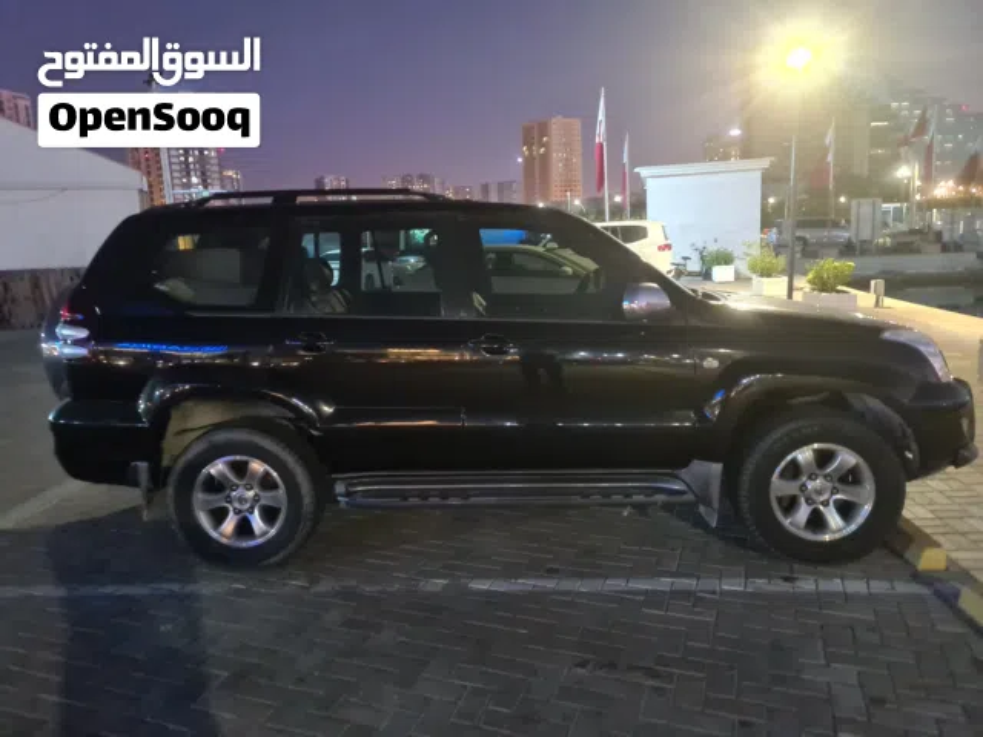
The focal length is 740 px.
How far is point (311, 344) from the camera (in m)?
3.430
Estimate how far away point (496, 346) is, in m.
3.367
